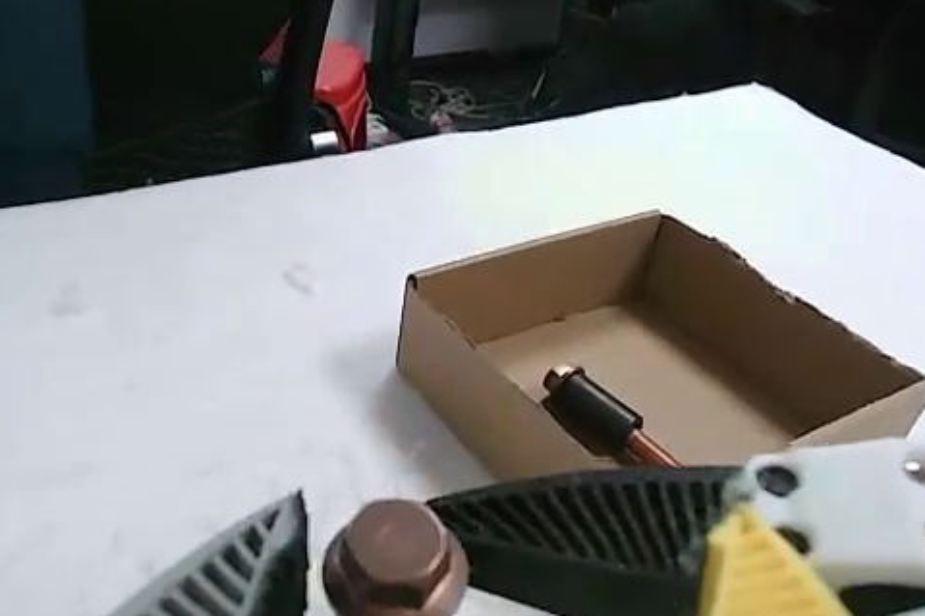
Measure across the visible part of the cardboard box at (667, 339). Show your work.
Physical size ≈ 18.7 cm
Endpoints: (398, 358), (843, 327)
Apparent size = √((843 - 398)² + (358 - 327)²) = 446 px
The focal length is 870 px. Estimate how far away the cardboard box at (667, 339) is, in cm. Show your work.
Depth = focal length · physical size / apparent size = 870 · 18.7 / 446 = 36.5 cm
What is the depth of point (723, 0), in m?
1.53
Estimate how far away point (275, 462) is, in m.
0.34
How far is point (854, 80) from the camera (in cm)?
139.1
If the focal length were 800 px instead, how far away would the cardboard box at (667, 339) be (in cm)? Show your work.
Depth = focal length · physical size / apparent size = 800 · 18.7 / 446 = 33.5 cm
